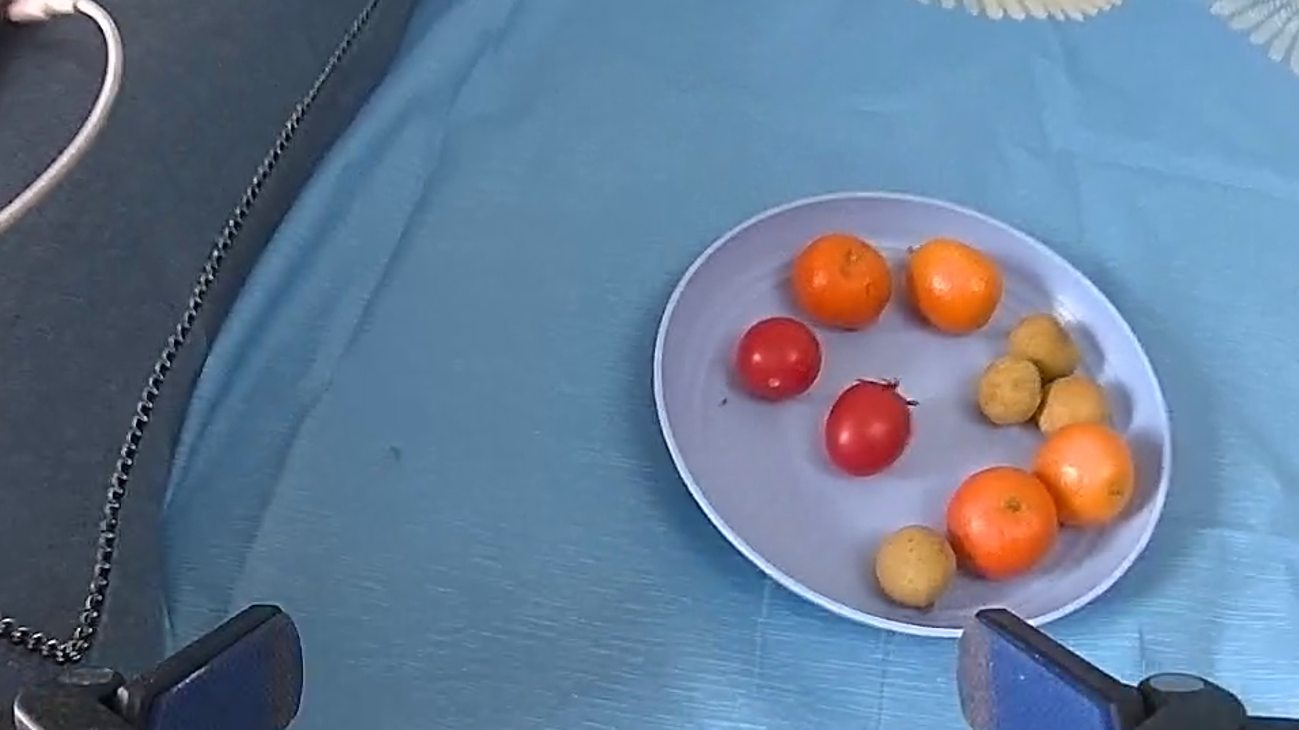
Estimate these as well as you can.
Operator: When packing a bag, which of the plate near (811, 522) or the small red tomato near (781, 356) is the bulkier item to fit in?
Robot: The plate.
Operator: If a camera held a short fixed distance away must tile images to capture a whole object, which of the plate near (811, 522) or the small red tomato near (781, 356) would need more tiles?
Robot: The plate.
